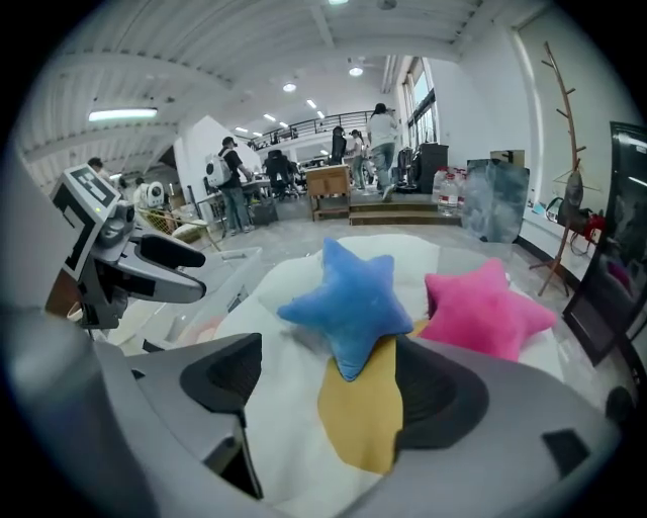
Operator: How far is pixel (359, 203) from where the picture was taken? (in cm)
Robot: 231.3 cm
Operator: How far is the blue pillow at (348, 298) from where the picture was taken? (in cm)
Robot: 33.0 cm
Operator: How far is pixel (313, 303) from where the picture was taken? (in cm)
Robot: 34.1 cm
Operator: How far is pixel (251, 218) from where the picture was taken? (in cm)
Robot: 283.6 cm
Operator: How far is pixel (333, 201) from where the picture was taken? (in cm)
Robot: 259.2 cm
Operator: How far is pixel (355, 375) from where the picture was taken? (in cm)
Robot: 31.3 cm
